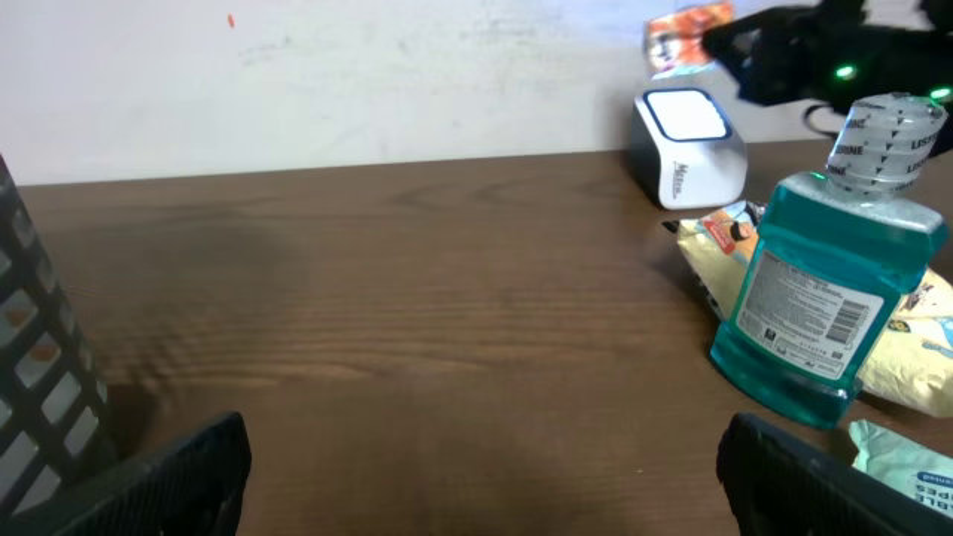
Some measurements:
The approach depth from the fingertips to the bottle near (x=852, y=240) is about five inches.
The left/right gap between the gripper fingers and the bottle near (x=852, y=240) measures seven inches to the right.
